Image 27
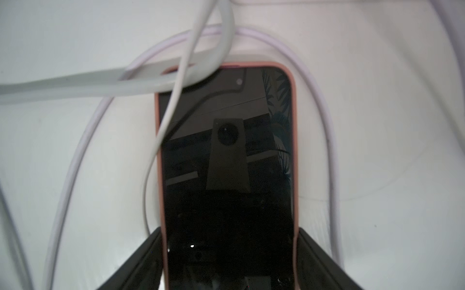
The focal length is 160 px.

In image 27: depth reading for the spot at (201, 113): 8.4 cm
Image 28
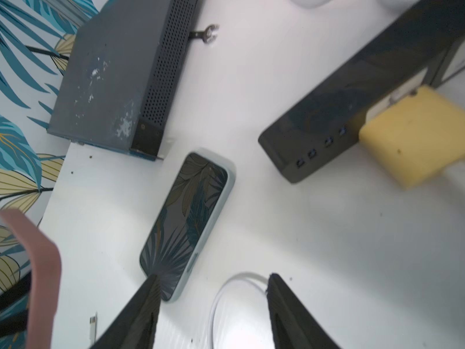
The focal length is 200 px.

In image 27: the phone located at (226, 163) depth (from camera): 8.3 cm
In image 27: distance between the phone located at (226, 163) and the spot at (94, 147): 8.5 cm
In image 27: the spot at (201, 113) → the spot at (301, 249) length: 8.2 cm
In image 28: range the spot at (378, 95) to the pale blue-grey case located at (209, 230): 16.3 cm
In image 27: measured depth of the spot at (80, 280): 10.5 cm
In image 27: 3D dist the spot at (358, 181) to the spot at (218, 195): 8.6 cm
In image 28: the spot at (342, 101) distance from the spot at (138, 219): 26.6 cm
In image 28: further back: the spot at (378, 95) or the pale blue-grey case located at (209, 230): the pale blue-grey case located at (209, 230)
